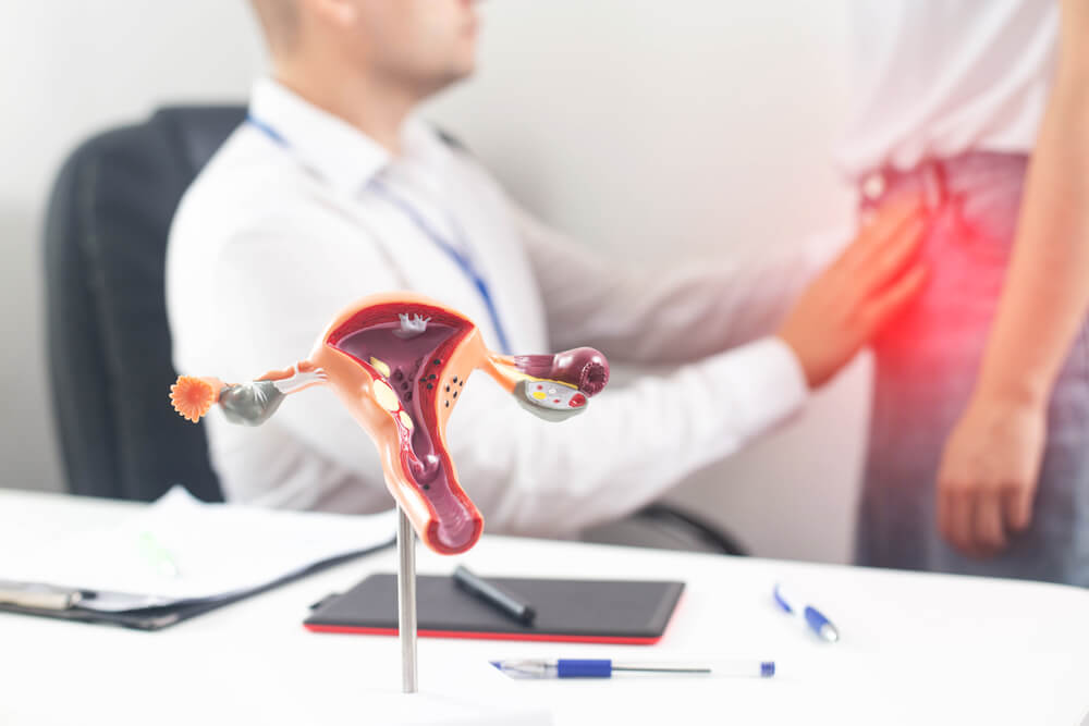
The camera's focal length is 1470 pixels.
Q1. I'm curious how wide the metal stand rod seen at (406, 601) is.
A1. 0.8cm

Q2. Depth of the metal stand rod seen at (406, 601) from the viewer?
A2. 68.3cm

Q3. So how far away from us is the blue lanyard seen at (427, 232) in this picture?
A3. 125.7cm

